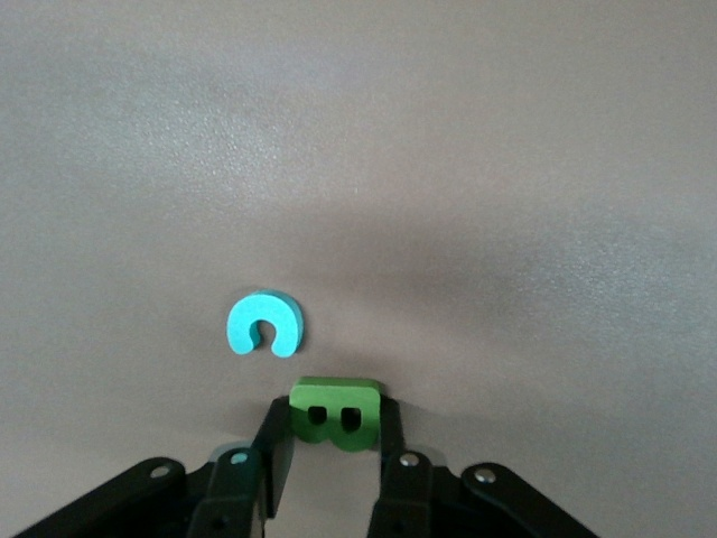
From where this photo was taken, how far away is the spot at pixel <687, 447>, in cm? Approx. 15.5 cm.
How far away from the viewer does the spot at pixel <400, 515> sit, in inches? Approx. 3.6 in.
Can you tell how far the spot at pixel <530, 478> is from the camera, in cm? Approx. 15.9 cm.
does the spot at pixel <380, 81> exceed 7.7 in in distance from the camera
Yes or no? No.
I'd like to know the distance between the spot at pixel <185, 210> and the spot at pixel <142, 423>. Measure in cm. Approx. 8.2 cm.
